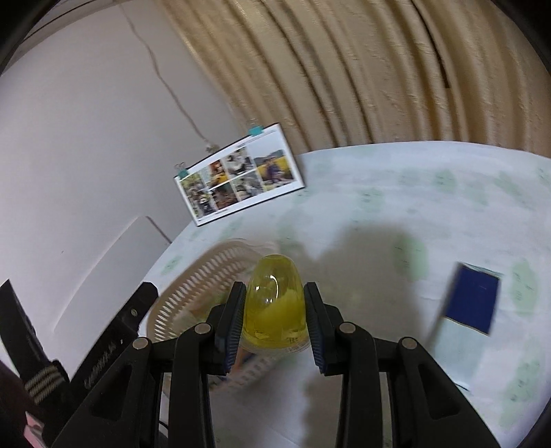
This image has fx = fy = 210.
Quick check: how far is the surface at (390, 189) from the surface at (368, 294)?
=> Roughly 18.7 cm
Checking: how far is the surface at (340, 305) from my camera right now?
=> Roughly 20.3 cm
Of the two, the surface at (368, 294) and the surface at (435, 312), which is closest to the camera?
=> The surface at (435, 312)
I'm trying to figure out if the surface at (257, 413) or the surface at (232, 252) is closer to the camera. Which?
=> The surface at (257, 413)
